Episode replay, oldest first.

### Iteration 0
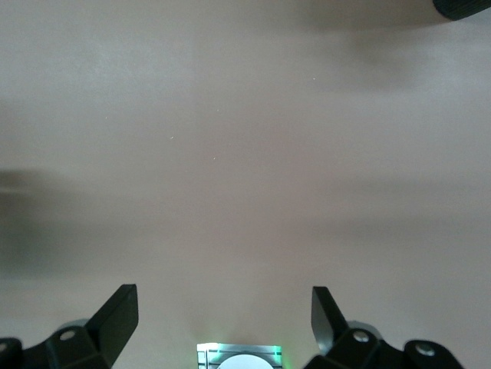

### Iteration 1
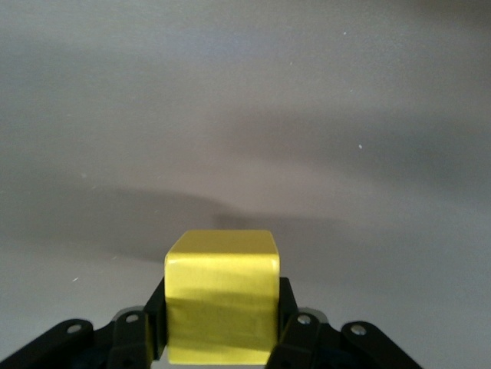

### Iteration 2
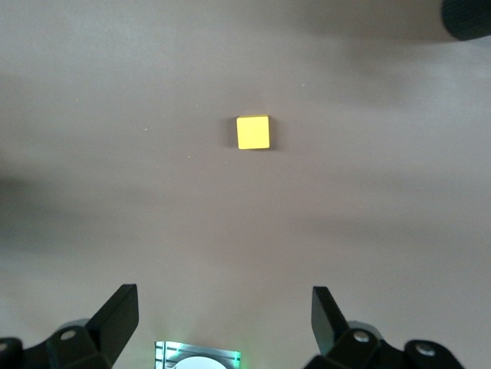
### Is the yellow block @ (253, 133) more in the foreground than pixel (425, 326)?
yep

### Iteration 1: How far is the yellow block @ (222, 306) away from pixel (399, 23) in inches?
6.9

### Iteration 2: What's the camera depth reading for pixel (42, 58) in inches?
19.7

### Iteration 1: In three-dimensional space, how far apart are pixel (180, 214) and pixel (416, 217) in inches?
6.5

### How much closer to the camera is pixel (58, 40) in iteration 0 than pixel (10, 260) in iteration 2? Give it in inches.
3.8

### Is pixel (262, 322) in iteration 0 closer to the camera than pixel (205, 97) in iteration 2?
nope

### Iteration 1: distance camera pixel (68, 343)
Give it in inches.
4.0

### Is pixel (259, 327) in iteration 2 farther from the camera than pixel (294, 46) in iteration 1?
yep

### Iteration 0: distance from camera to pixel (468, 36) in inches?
19.7

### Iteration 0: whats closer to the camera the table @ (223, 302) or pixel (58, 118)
pixel (58, 118)

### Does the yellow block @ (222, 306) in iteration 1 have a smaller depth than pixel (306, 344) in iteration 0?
yep

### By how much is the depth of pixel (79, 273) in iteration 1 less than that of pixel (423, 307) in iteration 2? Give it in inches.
14.6

